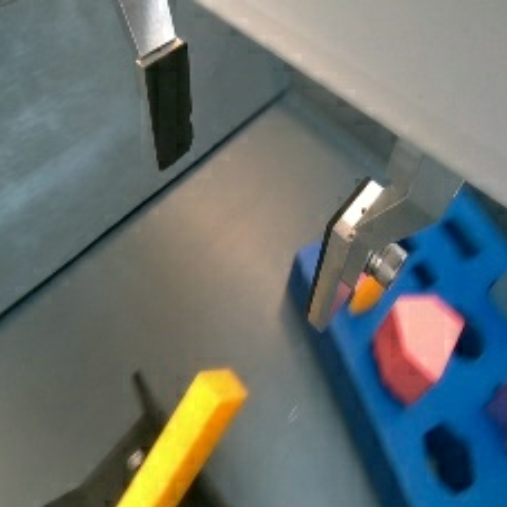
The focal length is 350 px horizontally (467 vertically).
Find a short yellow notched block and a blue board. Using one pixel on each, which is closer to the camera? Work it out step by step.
Short yellow notched block: at (204, 416), depth: about 20.8 cm
Blue board: at (456, 260), depth: about 37.5 cm
Comparison: 20.8 < 37.5
Closer to the camera: short yellow notched block
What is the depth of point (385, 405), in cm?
30.2
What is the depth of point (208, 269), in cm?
41.3
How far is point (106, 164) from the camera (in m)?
0.42
